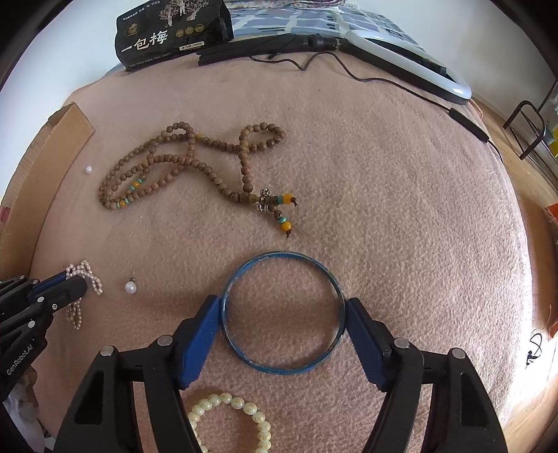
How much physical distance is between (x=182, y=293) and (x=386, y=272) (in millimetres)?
125

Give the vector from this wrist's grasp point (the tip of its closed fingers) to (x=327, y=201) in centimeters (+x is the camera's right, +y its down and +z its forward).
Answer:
(3.0, -6.3, 0.6)

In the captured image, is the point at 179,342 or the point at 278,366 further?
the point at 278,366

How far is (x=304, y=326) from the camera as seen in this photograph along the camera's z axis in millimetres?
111

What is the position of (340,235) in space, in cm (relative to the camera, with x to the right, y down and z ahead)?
(3.6, -0.4, 12.7)

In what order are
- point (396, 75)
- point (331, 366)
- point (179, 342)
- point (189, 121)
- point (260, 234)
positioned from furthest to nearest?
point (396, 75) → point (189, 121) → point (260, 234) → point (331, 366) → point (179, 342)

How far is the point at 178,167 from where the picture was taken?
146 millimetres

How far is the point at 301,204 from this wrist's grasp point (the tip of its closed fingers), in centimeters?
6.2

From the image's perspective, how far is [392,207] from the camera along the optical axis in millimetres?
133

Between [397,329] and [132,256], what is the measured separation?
7.15 inches

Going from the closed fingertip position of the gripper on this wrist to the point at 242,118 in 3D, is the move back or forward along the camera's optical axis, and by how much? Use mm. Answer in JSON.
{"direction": "forward", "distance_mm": 37}

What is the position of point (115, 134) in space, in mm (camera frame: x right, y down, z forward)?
(-199, -130, 177)

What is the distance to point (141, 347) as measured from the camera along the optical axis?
0.106m

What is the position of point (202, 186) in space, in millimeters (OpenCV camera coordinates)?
(-56, -40, 142)

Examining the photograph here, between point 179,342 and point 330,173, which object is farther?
point 330,173

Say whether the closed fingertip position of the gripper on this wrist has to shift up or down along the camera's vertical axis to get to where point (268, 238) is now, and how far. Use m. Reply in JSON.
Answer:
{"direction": "up", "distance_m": 0.038}

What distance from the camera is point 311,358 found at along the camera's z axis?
0.105 meters

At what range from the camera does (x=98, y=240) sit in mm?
132

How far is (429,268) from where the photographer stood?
118mm

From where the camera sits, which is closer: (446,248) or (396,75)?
(446,248)

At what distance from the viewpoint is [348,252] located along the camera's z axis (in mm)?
123

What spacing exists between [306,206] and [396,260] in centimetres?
6.7

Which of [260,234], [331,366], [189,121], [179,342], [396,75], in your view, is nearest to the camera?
[179,342]

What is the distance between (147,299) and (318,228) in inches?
4.69

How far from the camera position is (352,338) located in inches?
3.83

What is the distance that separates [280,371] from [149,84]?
0.390 metres

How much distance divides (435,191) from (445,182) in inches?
0.88
